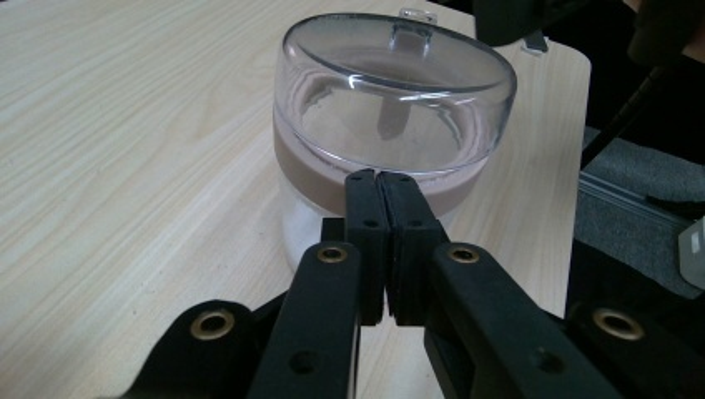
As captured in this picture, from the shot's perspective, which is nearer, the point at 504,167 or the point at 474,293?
the point at 474,293

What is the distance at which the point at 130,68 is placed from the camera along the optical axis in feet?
0.908

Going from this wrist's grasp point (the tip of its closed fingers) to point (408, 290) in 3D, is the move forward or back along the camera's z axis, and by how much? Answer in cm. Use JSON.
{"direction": "back", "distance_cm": 3.3}

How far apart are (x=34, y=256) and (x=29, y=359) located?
0.173 ft

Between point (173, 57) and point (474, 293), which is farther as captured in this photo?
point (173, 57)

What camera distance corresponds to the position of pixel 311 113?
11.3 centimetres

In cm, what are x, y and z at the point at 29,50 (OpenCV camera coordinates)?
(-25.0, -11.5, 27.7)

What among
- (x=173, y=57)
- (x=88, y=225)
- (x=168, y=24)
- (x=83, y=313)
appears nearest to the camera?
(x=83, y=313)

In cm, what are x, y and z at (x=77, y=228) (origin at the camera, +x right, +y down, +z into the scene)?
(-14.7, 1.5, 19.1)

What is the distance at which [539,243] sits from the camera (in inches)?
8.58

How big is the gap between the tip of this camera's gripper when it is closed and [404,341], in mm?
87

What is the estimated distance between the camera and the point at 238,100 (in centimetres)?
26.7

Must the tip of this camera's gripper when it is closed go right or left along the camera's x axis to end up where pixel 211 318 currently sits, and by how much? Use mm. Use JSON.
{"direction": "left", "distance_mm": 32}

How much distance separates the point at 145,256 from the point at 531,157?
0.845 feet

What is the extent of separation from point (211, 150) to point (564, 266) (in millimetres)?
228

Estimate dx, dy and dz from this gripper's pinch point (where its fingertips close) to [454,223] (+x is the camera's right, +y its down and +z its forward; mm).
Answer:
(52, 7, 106)

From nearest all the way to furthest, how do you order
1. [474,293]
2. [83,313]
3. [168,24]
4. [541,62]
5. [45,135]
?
[474,293], [83,313], [45,135], [168,24], [541,62]

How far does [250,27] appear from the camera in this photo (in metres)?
0.330

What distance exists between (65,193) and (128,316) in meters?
0.090

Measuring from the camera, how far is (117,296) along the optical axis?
17.2 cm

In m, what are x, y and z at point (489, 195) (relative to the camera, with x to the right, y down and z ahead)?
(0.090, -0.003, 0.237)

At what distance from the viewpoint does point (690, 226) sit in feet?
3.257

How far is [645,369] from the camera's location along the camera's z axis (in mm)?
49

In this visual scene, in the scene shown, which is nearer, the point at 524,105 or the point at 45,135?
the point at 45,135

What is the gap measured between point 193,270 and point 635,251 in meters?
1.175

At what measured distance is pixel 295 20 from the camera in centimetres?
34.8

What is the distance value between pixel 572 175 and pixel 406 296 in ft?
0.760
